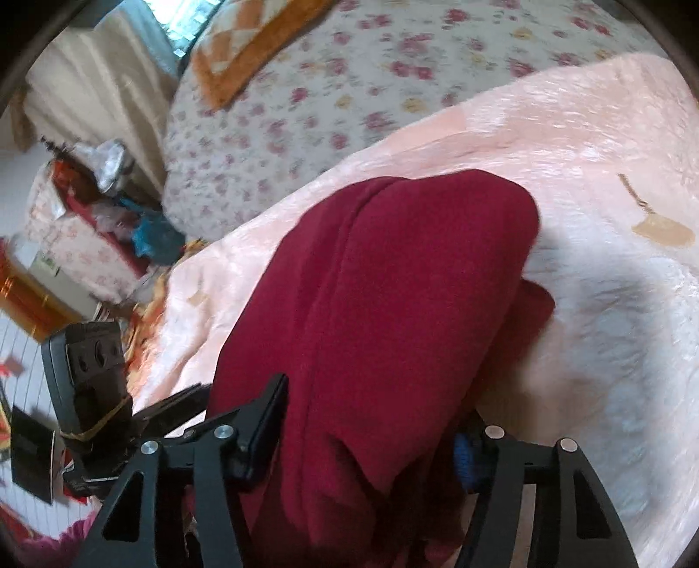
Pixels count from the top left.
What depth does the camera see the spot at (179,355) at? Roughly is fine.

0.48 metres

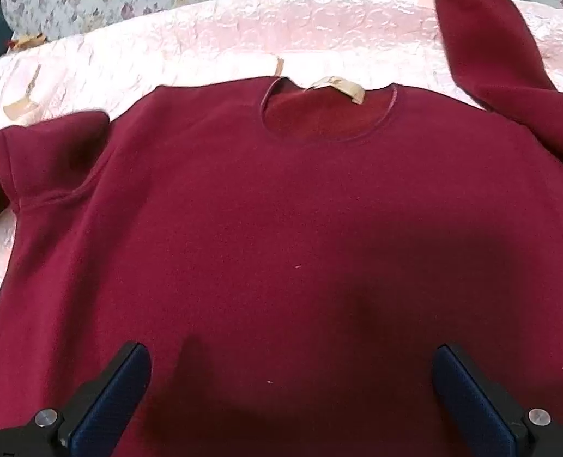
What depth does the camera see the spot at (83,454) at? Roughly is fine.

0.06 metres

